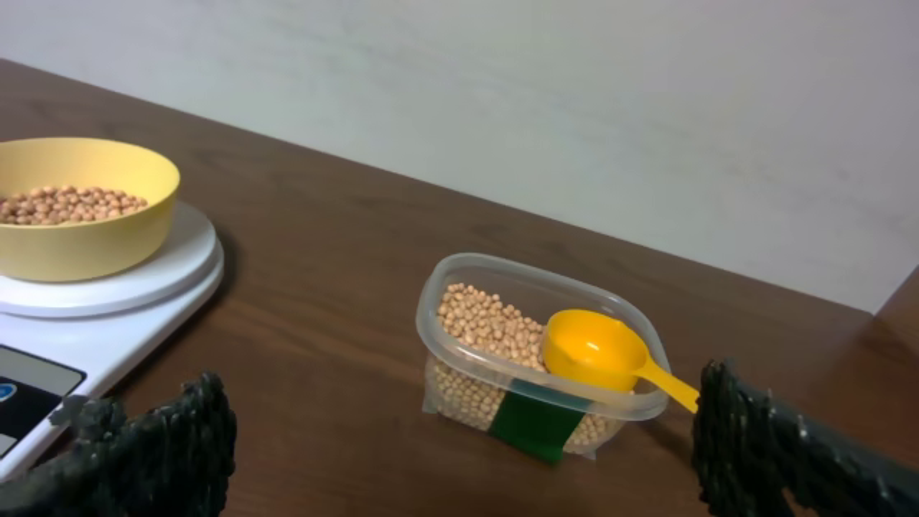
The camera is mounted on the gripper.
**Is the scale at 81,328 further left than the gripper is? Return a boolean.**
true

**Is the bright yellow measuring spoon at 595,351 further left than the gripper is? Return a boolean.**
false

**Is the bowl at 88,250 further left than the gripper is? Return a boolean.**
true

**Robot self-check: advance 0.3 metres in gripper direction; still short of the bright yellow measuring spoon at 595,351? Return a boolean.**
false

**What forward advance puts the fingertips level with the bowl at 88,250?**
0.154 metres

**Looking down the gripper's axis, how far ahead of the tips is the scale at 81,328?**
0.154 metres

